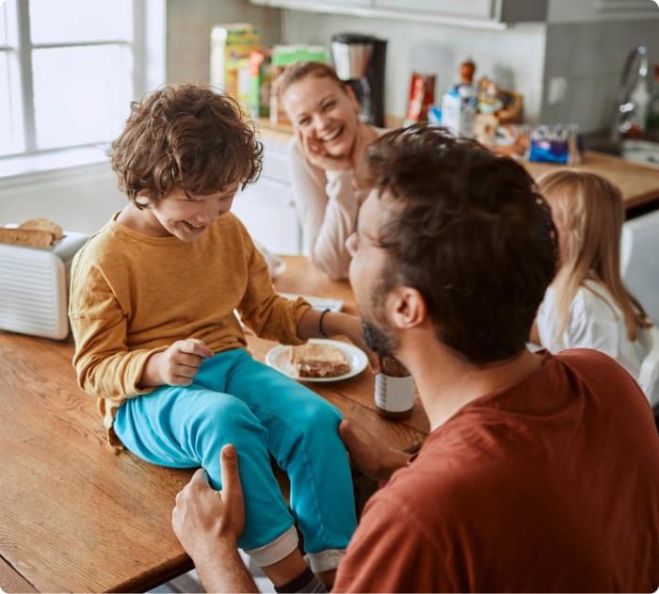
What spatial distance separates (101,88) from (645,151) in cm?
235

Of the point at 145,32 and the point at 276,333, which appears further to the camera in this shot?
the point at 145,32

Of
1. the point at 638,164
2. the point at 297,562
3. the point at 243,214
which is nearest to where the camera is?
the point at 297,562

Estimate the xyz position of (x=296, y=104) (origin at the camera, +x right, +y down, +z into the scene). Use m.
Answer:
(-0.09, -0.53, 2.45)

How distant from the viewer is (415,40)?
145 inches

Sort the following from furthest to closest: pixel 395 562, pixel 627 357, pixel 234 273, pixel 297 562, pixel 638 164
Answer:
pixel 638 164
pixel 627 357
pixel 234 273
pixel 297 562
pixel 395 562

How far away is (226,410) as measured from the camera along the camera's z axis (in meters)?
1.35

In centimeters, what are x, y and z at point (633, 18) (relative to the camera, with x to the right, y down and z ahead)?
(118, -109, 346)

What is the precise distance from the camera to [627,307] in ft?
6.86

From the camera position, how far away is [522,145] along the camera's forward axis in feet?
10.7

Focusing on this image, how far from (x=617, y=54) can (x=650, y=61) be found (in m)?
0.22

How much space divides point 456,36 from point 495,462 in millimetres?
2876

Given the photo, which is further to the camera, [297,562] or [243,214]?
[243,214]

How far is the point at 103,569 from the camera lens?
1163mm

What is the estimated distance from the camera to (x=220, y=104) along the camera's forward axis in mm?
1483

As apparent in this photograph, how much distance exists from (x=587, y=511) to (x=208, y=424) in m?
0.59

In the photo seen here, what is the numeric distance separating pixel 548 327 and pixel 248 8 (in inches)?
98.6

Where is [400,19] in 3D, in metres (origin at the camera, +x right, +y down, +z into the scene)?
(0.30, -1.16, 3.69)

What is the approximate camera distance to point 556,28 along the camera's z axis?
3297mm

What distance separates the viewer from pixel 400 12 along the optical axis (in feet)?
10.8

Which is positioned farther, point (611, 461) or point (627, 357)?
point (627, 357)

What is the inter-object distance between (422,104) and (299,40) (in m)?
0.92

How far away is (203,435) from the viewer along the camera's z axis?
4.37 feet
